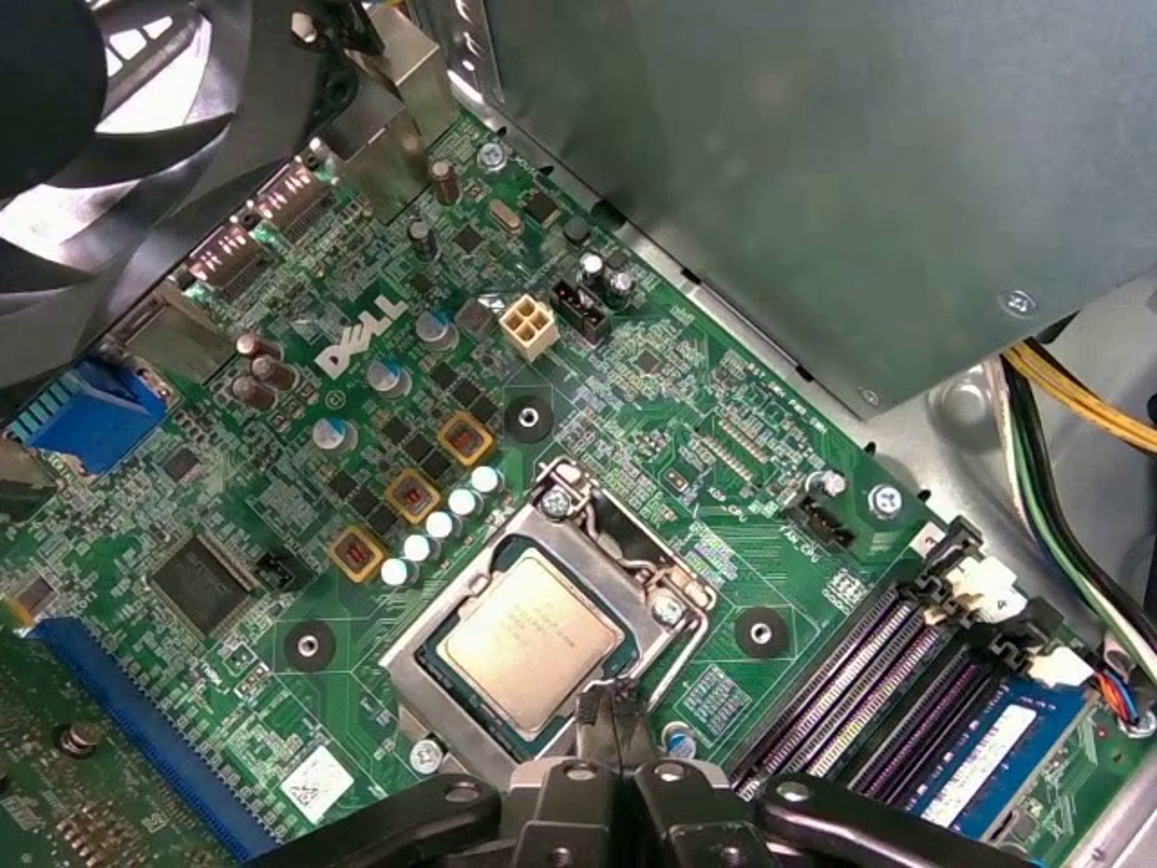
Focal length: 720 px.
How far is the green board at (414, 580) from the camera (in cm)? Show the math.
Real span ~ 16.1 cm
Endpoints: (232, 784), (675, 290)
Span in the image = sqrt((675 - 232)**2 + (784 - 290)**2) = 664 px
Distance = focal length * real span / span in the image = 720 * 16.1 / 664 = 17.5 cm
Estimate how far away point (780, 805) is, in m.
0.098
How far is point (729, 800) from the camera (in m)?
0.101
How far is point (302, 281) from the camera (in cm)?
18.7
